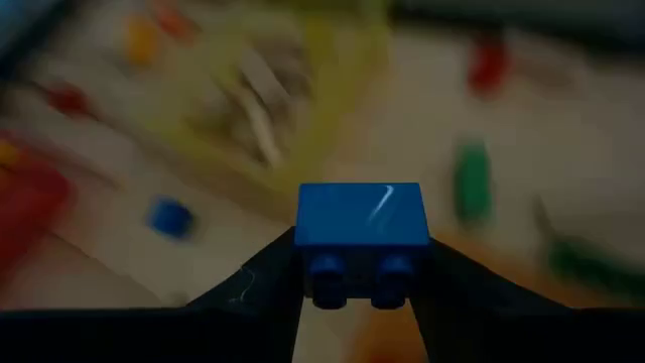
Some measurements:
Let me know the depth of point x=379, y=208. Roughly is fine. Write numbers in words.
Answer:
nine centimetres
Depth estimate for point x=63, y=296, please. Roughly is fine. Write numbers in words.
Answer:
thirty-three centimetres
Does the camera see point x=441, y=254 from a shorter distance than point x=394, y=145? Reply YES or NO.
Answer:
YES
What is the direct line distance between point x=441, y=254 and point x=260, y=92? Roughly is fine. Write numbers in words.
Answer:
thirty centimetres
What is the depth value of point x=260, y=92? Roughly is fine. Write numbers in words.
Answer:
thirty-four centimetres
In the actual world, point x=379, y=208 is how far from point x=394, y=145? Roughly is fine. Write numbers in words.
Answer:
twenty-five centimetres
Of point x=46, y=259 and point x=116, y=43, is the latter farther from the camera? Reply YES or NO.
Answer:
YES
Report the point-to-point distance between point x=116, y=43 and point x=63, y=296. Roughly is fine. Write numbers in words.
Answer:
thirty-eight centimetres
